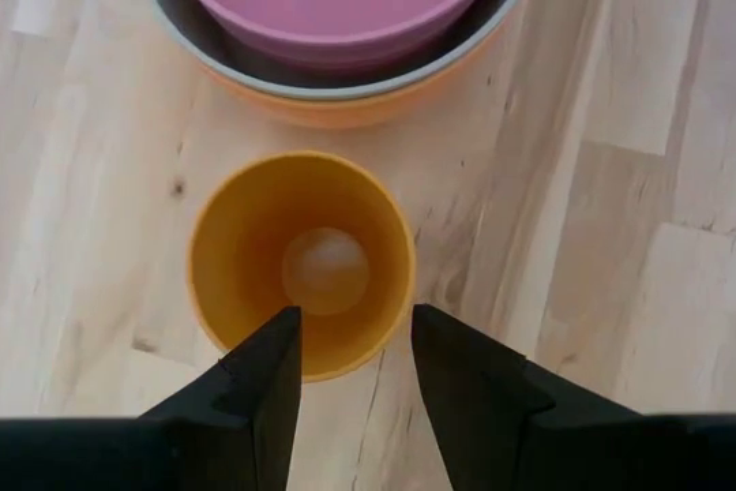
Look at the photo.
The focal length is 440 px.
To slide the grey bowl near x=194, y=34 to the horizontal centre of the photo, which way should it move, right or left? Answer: right
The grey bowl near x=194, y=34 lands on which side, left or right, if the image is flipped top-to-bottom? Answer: left
